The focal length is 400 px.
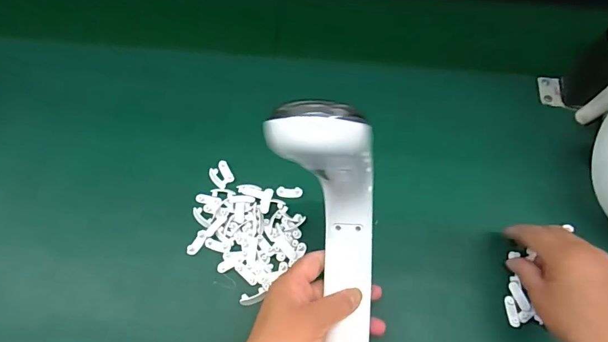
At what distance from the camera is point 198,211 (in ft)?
1.428

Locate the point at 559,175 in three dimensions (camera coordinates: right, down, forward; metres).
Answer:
(0.290, 0.005, 0.461)

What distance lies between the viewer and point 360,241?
0.356 meters

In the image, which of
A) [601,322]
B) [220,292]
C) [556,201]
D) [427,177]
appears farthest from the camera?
[427,177]

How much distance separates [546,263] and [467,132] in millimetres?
222

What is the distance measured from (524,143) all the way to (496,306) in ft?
0.677

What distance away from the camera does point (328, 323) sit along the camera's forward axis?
31.1 centimetres

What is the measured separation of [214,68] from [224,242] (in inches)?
12.97

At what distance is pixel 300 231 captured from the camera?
42.7cm

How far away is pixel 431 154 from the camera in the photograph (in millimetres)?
529

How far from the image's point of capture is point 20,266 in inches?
16.35

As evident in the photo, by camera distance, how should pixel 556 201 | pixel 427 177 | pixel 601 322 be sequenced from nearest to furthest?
pixel 601 322
pixel 556 201
pixel 427 177

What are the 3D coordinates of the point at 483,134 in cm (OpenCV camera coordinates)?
(23.0, -4.7, 51.9)

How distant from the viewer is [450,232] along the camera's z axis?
1.479ft

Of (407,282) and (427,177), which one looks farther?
(427,177)

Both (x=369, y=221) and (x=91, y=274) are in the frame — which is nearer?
(x=369, y=221)

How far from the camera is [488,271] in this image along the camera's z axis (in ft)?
1.375

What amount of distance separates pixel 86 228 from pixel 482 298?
42.5 centimetres

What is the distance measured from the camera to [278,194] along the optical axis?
0.444 meters

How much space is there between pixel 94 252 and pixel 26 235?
0.073 meters

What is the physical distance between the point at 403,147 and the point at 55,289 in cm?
43.6

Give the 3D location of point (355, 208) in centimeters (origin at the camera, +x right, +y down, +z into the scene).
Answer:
(4.5, 3.2, 35.1)
